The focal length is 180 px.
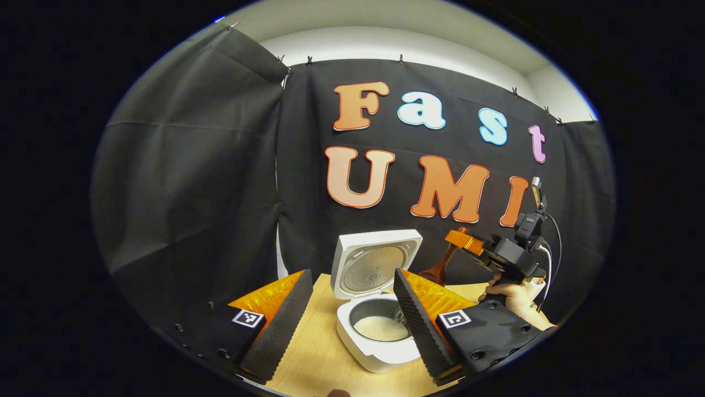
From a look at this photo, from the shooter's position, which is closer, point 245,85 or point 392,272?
point 392,272

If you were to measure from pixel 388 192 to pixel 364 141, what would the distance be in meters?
0.297

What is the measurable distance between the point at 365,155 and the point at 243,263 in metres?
0.834

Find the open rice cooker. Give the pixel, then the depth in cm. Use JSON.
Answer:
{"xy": [374, 325], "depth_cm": 41.8}

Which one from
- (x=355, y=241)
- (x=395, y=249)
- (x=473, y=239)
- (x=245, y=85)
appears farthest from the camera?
(x=245, y=85)

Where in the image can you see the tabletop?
(314, 353)

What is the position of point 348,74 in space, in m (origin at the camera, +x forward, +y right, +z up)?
(0.751, -0.016, 0.809)

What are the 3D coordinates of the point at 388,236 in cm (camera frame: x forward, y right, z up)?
(39.1, 8.5, -9.4)

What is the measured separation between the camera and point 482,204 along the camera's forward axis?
70.0 centimetres

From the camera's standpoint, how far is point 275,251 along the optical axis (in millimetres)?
953

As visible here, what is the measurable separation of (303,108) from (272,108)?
0.181 m

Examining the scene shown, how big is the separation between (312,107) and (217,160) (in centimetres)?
60.8

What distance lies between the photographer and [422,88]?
68.3 centimetres

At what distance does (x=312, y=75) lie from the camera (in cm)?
78.5

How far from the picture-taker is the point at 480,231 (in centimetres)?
71.9

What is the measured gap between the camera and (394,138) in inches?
29.95

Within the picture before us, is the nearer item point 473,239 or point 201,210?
point 473,239

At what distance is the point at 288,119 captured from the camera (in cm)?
86.0

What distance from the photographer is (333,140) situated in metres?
0.837
